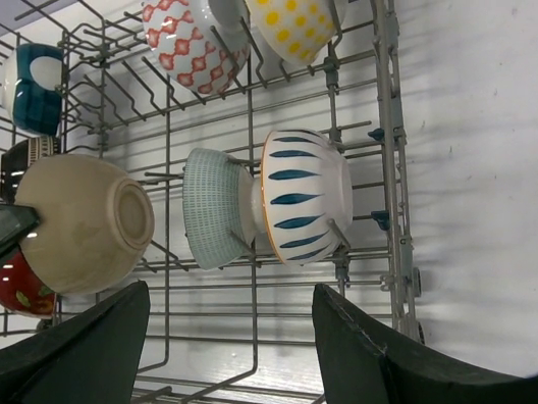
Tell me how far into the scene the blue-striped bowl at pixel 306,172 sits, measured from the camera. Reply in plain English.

27.7 centimetres from the camera.

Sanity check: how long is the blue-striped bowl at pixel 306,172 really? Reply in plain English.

Around 9.9 centimetres long.

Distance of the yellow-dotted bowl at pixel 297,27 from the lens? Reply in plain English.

It's 31.8 centimetres away.

